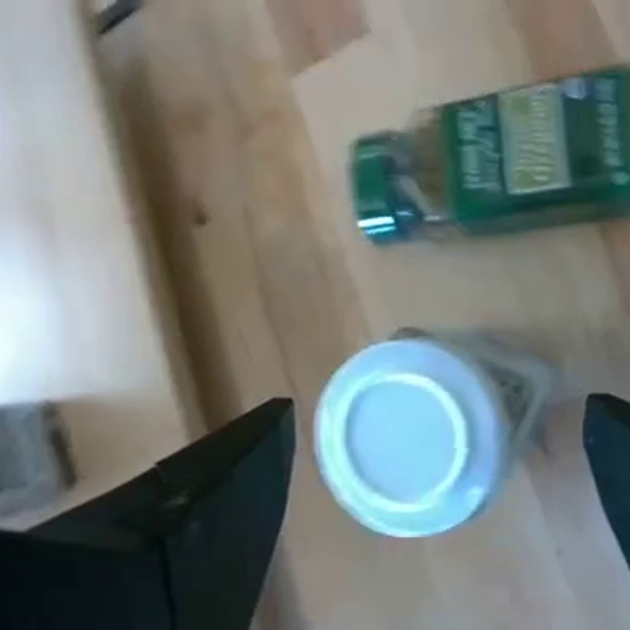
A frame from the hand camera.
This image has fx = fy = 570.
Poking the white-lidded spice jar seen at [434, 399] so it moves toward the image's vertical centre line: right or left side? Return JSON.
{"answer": "right"}
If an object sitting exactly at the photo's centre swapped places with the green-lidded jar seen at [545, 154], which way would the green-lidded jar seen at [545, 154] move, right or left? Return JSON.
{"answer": "left"}
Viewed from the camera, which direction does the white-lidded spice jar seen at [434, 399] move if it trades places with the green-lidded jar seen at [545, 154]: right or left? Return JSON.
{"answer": "right"}
